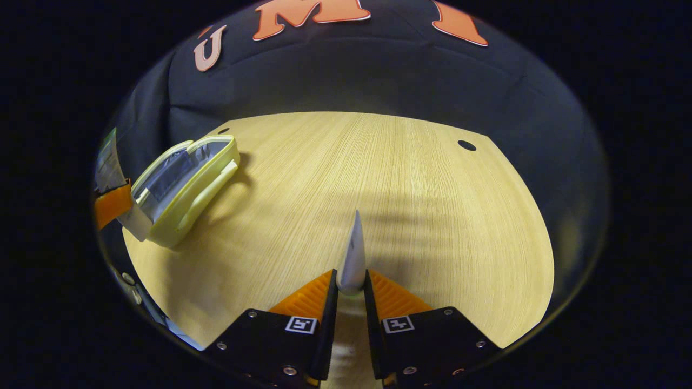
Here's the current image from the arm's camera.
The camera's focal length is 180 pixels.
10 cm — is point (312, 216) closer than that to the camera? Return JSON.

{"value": false}

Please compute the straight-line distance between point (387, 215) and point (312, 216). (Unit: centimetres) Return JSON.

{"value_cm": 10.2}

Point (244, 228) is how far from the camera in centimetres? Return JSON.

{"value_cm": 21.9}

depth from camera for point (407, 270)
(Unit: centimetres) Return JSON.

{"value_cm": 17.2}

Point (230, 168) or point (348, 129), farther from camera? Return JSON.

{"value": "point (348, 129)"}

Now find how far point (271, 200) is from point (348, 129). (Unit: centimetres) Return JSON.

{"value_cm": 28.3}

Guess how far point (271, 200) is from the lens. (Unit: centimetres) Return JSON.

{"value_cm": 25.6}

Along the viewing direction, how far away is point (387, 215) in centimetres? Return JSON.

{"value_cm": 22.7}

